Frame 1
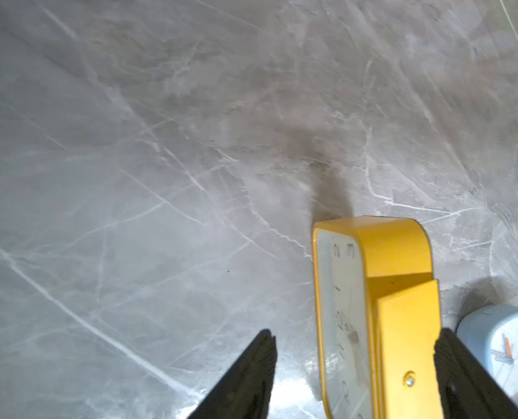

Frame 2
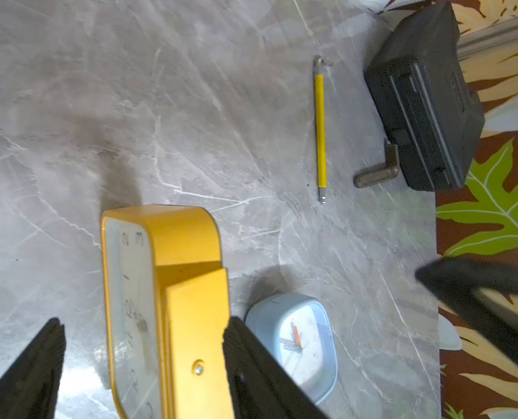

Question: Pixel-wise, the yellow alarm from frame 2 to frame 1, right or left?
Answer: right

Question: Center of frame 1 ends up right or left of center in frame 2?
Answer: left

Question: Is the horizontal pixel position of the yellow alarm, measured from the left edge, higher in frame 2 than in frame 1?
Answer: no

